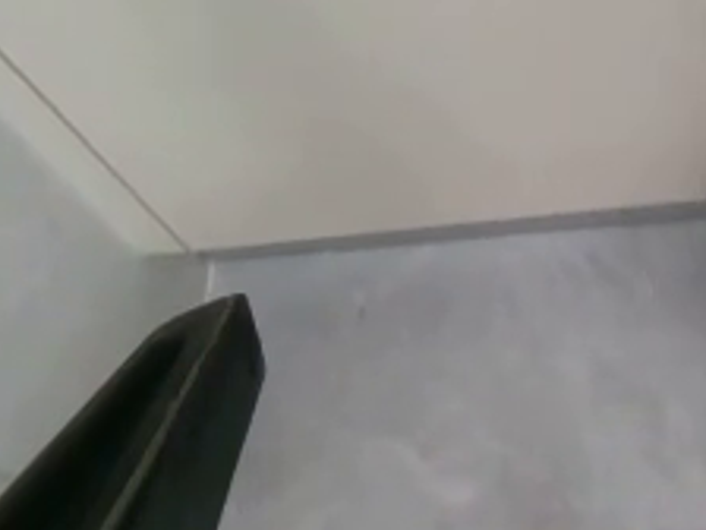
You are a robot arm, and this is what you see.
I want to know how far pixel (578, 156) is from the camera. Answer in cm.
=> 66.9 cm
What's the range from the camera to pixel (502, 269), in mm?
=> 875 mm
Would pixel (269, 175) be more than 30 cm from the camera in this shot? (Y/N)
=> Y
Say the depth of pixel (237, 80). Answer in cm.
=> 64.3 cm
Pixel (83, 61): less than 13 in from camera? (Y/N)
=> N
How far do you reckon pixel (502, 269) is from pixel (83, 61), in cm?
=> 37.4 cm
